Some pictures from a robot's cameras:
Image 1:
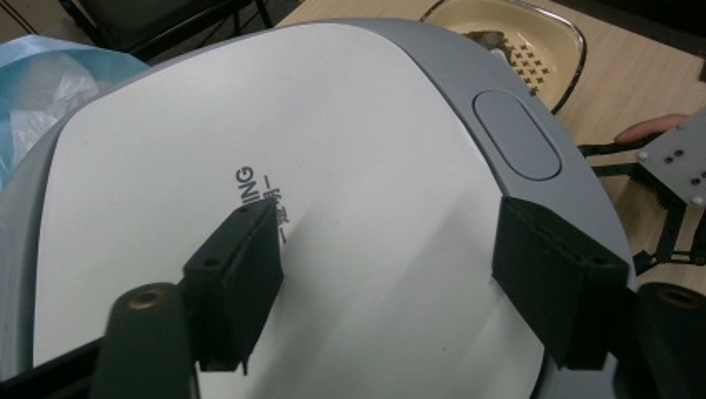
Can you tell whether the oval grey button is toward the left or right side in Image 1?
Right.

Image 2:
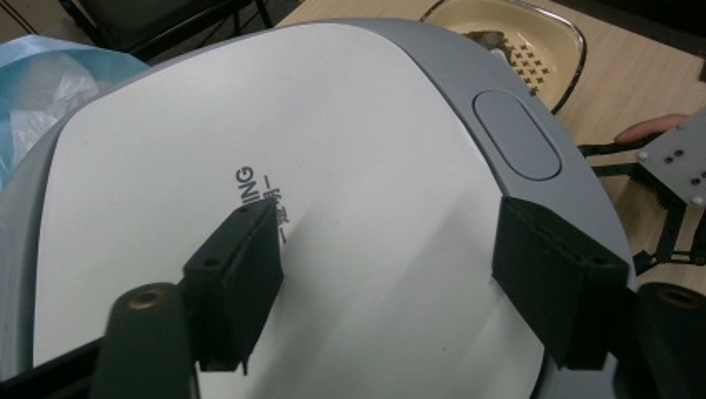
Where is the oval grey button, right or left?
Right.

